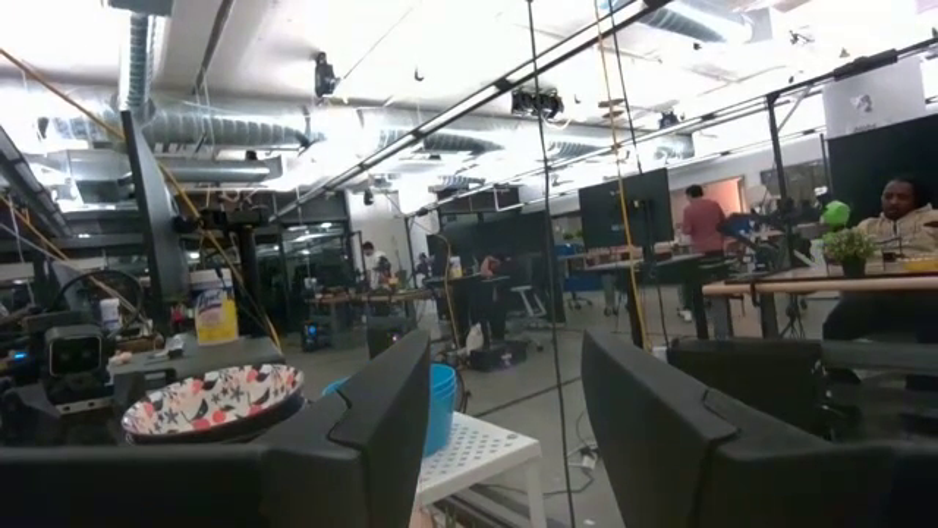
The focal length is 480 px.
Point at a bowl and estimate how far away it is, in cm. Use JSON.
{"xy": [226, 404], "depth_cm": 39.1}
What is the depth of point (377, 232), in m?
5.787
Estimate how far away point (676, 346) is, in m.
2.437
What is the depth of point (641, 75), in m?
4.935
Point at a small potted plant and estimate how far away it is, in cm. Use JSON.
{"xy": [847, 244], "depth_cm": 217.3}
